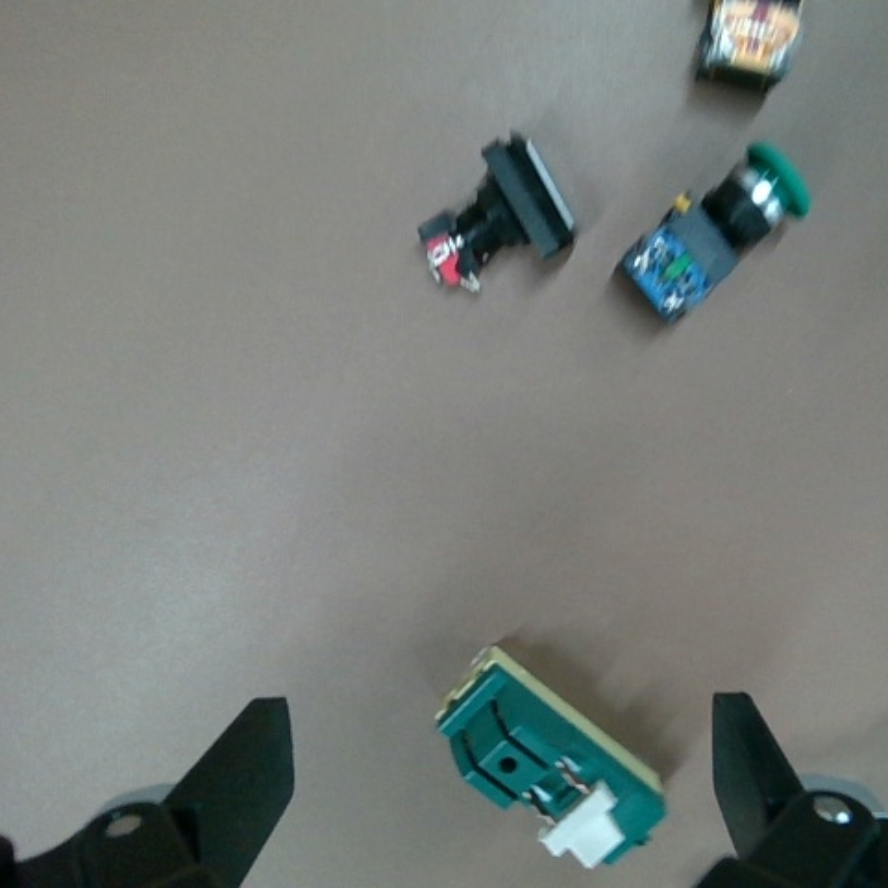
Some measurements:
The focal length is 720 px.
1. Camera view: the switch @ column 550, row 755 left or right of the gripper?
right
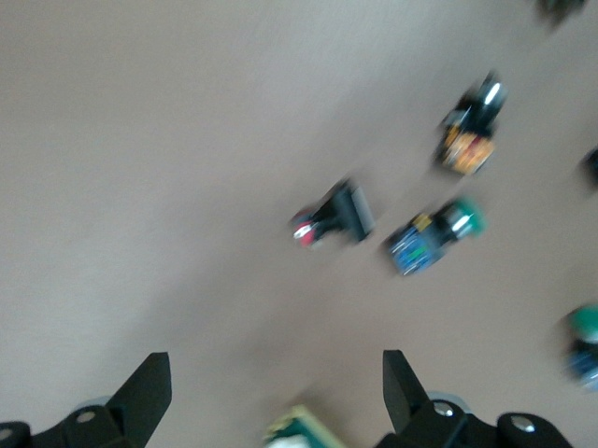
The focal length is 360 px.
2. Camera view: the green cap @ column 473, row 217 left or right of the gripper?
right
